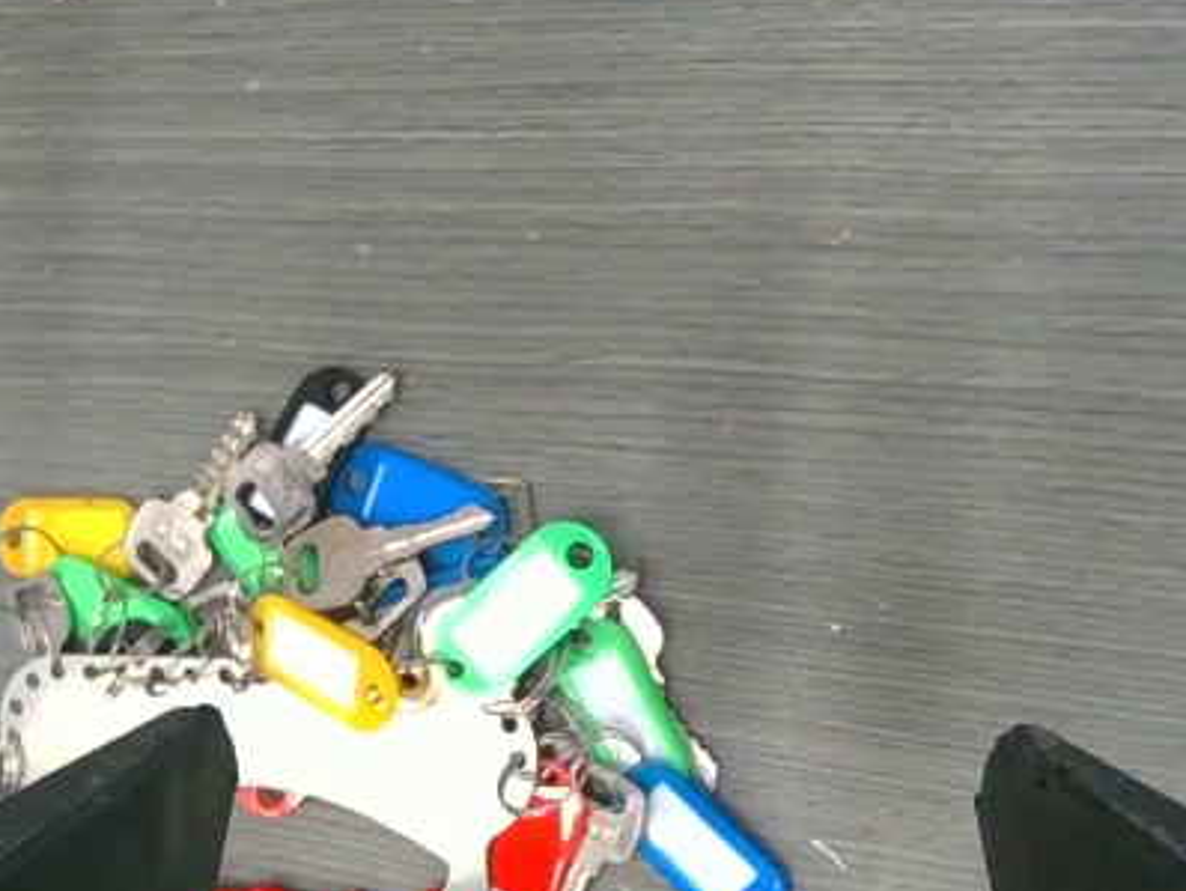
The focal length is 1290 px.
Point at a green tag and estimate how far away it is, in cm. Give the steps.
Pixel: (531, 600)
Opposite edges: (448, 676), (597, 535)
Span in the image = √((597 − 448)² + (676 − 535)²) = 205 px
Real span ≈ 4.7 cm
Distance = focal length × real span / span in the image = 1290 × 4.7 / 205 = 29.6 cm
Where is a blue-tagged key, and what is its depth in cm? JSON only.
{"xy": [716, 862], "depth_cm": 29.0}
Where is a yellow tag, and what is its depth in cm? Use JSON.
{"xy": [311, 654], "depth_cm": 29.8}
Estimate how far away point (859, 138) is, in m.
0.283
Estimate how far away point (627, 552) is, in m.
0.301
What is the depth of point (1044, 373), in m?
0.272
